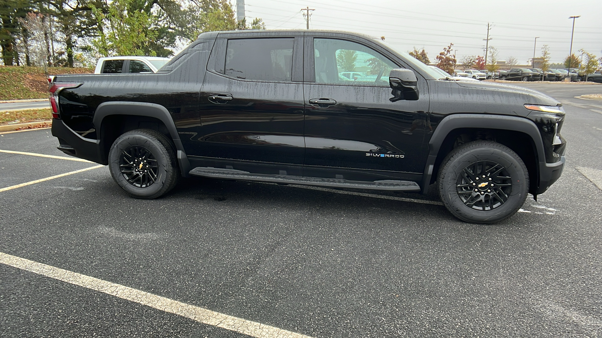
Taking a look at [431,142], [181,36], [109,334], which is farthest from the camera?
[181,36]

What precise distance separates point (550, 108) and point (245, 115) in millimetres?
2881

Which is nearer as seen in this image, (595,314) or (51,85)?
(595,314)

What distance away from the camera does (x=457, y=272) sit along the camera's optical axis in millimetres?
2814

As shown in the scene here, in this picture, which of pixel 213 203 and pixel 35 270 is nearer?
pixel 35 270

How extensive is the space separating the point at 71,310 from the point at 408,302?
210 centimetres

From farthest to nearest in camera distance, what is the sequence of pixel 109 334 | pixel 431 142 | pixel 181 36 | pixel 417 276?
1. pixel 181 36
2. pixel 431 142
3. pixel 417 276
4. pixel 109 334

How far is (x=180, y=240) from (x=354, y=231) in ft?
5.17

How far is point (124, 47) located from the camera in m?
19.6

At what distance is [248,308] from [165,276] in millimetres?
756

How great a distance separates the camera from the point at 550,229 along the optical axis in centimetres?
360

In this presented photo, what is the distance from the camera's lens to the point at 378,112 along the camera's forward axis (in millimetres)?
3627

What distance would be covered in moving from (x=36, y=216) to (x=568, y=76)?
59.2 metres

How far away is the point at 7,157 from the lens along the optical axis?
6.39 metres

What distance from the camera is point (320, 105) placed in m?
3.72

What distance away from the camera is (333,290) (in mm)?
2561

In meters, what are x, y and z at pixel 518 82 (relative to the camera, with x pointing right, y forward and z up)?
(24.97, 43.38, 9.99)

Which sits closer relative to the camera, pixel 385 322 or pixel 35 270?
pixel 385 322

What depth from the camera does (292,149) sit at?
3.88m

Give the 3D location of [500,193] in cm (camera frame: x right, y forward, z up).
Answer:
(194, 366, -24)

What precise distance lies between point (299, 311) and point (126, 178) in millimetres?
2987

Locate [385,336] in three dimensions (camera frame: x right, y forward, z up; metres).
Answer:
(0.48, 2.12, -0.94)

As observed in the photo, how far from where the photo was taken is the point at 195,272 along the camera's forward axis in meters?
2.79
